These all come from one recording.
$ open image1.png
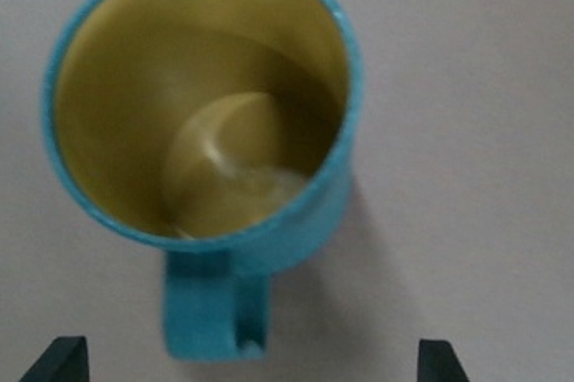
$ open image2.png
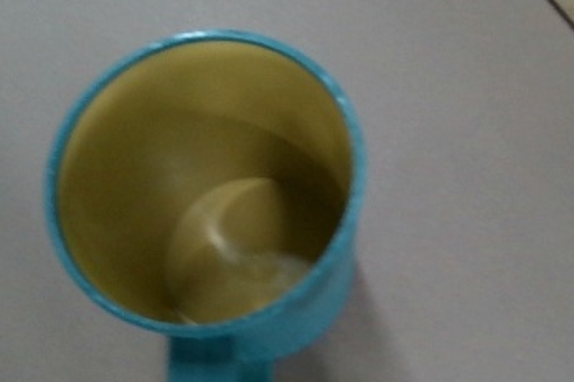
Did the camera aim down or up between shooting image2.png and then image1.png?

Down

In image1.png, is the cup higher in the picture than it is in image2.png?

Yes

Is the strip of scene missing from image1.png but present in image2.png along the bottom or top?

Top

